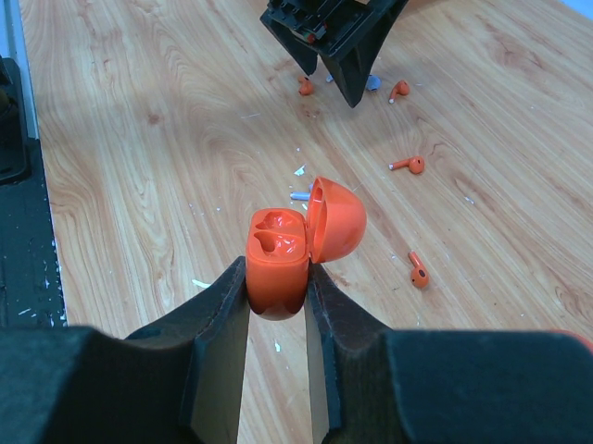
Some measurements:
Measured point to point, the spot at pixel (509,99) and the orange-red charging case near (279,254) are 411 millimetres apart.
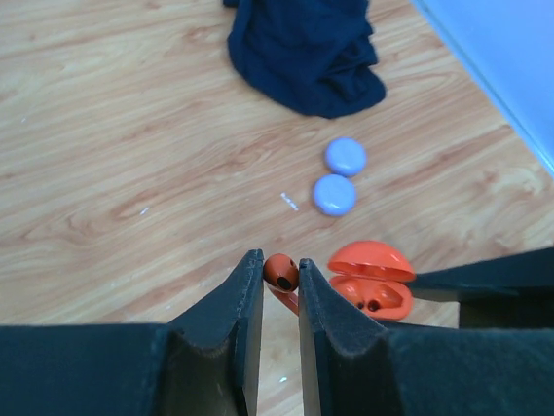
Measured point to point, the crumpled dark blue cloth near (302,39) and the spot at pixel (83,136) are 266 millimetres apart.
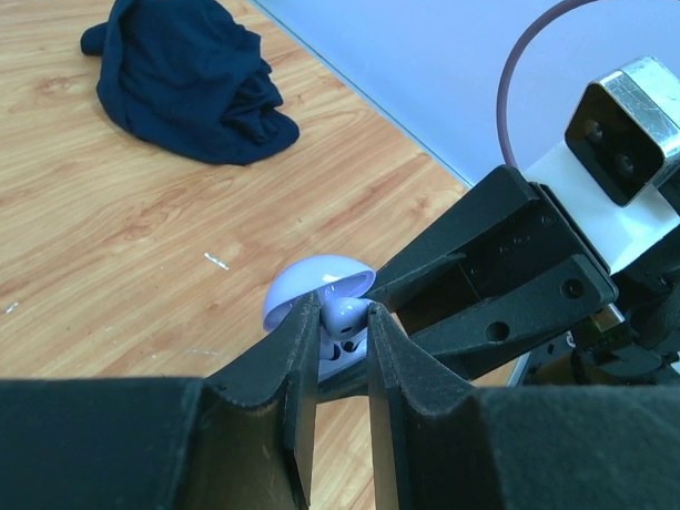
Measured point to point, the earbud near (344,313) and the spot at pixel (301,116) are 488 millimetres apart.
